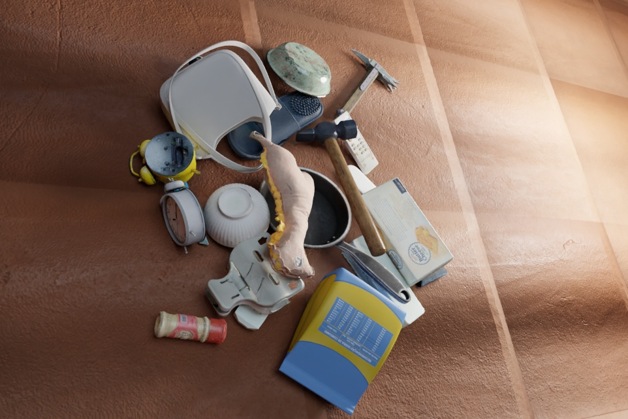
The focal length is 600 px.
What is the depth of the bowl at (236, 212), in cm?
104.3
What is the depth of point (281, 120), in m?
1.16
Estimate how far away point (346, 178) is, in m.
1.15
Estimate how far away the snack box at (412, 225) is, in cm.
122.2
